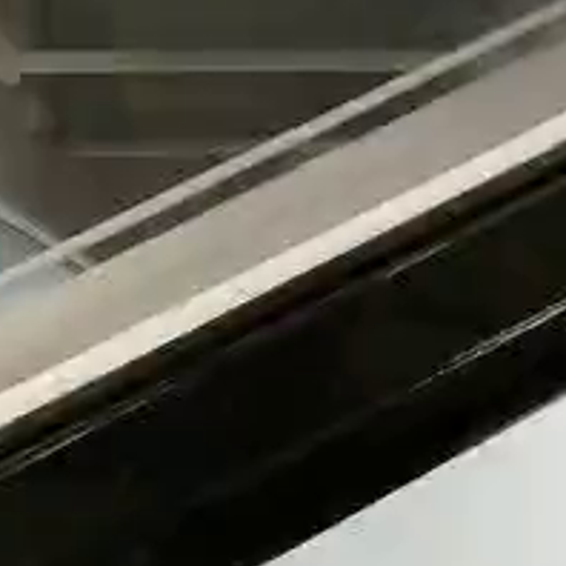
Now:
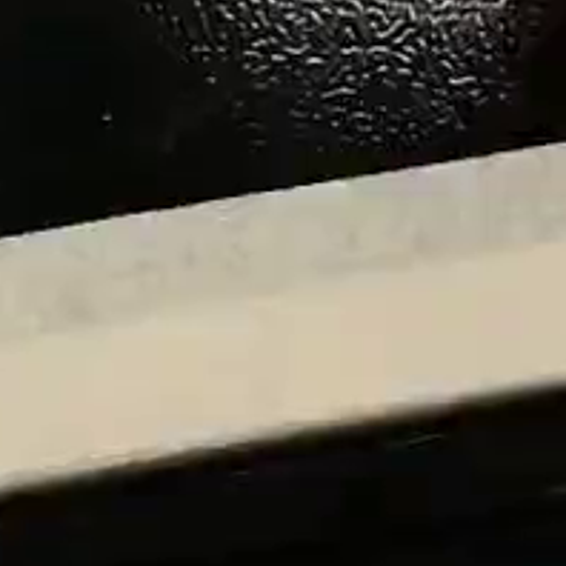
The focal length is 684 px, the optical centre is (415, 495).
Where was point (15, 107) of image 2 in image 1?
out of view
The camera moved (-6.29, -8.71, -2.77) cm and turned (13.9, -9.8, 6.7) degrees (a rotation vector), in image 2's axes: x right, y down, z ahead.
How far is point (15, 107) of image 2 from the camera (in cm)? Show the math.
In image 1: out of view, so can't triangulate
Depth by eye ~ 15.4 cm
